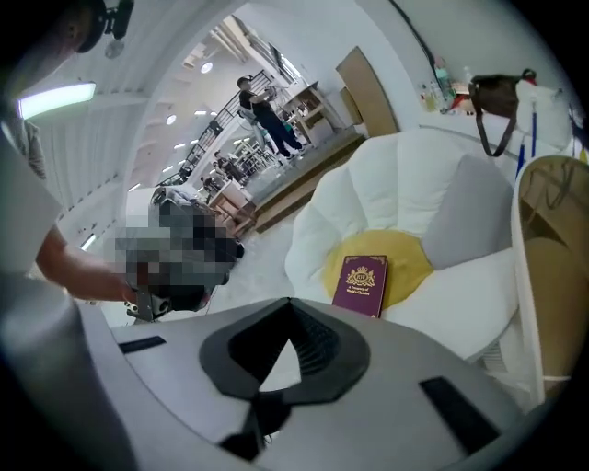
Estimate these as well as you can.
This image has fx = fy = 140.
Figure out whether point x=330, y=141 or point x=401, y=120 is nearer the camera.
point x=401, y=120

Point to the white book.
not found

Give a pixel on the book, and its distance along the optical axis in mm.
x=361, y=285, 395 mm

